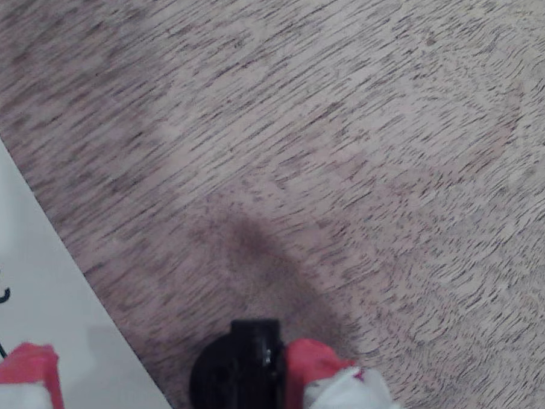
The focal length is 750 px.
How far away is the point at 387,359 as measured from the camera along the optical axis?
0.144m

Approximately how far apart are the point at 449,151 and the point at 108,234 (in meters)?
0.074

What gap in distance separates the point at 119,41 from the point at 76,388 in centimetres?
7.5

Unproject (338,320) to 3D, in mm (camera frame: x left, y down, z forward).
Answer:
(-13, 23, 145)

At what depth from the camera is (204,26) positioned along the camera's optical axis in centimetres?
16.1

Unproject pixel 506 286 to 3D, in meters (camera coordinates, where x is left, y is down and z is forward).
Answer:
(-0.050, 0.017, 0.150)

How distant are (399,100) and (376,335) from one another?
0.051 m

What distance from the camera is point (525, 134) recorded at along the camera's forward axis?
15.9 cm

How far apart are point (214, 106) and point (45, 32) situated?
43mm

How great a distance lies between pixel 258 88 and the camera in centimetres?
15.7

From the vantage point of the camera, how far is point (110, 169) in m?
0.150

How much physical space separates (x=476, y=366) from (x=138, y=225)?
7.5 centimetres

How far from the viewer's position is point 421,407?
0.466ft

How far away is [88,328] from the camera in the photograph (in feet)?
0.461

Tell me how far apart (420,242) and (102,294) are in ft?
0.214

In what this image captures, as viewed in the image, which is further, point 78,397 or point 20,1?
point 20,1

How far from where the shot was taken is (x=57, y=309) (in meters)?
0.141

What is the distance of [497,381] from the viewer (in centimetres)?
14.4

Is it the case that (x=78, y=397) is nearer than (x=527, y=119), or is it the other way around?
(x=78, y=397)

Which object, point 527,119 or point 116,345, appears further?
point 527,119

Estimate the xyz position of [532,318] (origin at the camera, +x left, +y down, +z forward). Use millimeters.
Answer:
(-56, 24, 148)
